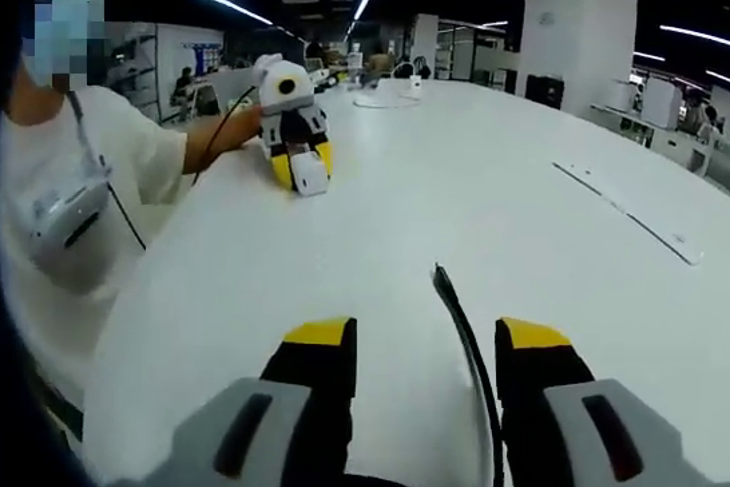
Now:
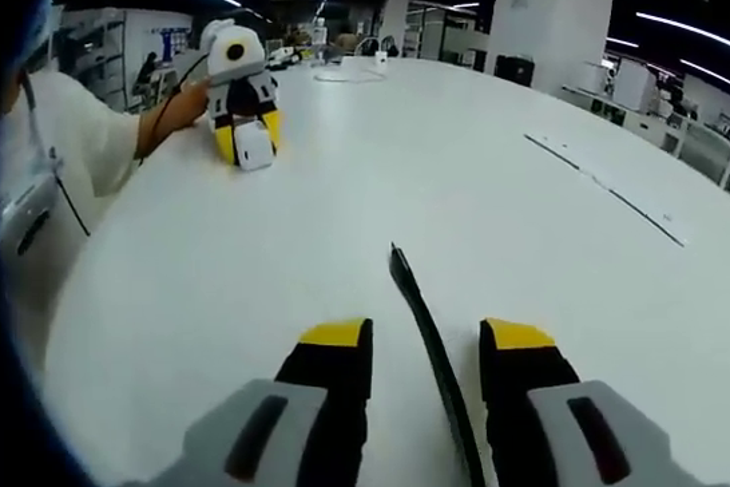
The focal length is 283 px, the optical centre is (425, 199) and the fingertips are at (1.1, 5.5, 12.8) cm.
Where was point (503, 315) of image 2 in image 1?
[520, 316]
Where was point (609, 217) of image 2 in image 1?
[625, 239]
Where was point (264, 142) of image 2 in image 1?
[320, 172]
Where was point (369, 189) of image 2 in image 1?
[413, 214]
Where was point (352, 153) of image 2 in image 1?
[396, 180]
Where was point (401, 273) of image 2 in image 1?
[444, 287]
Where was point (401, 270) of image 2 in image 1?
[444, 285]
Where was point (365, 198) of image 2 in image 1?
[410, 222]
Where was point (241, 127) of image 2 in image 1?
[297, 157]
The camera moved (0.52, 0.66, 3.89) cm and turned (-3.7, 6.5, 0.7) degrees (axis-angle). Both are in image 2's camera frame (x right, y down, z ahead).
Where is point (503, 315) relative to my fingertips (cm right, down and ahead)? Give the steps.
In image 1: (520, 316)
Lens distortion: too large to triangulate
Depth by eye ≈ 13.7 cm
Right of the camera ≈ 4.1 cm
Down from the camera ≈ 6.1 cm
From the fingertips = (right, down, depth) − fingertips = (4.1, 6.1, 13.7) − (1.1, 5.5, 12.8) = (3.0, 0.6, 0.9) cm
Between the fingers? maybe
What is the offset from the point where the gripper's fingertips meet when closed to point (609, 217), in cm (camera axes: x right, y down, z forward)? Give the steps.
In image 1: (625, 239)
Lens distortion: too large to triangulate
Depth by eye ≈ 24.1 cm
Right of the camera ≈ 18.5 cm
Down from the camera ≈ 1.8 cm
From the fingertips = (right, down, depth) − fingertips = (18.5, 1.8, 24.1) − (1.1, 5.5, 12.8) = (17.4, -3.7, 11.3) cm
Between the fingers? no
